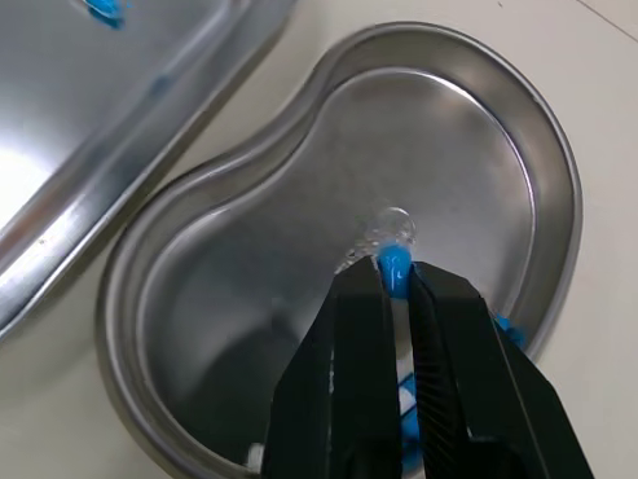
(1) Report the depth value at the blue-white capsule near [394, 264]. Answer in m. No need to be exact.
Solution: 0.10
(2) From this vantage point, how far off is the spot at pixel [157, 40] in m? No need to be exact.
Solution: 0.18
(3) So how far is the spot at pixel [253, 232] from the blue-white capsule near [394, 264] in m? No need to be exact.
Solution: 0.08
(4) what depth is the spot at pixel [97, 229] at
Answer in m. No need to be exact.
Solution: 0.14
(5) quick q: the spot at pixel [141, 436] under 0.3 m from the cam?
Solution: yes
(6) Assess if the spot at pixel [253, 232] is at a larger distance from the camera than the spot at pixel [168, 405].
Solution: yes
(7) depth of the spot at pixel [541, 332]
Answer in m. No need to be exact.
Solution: 0.15
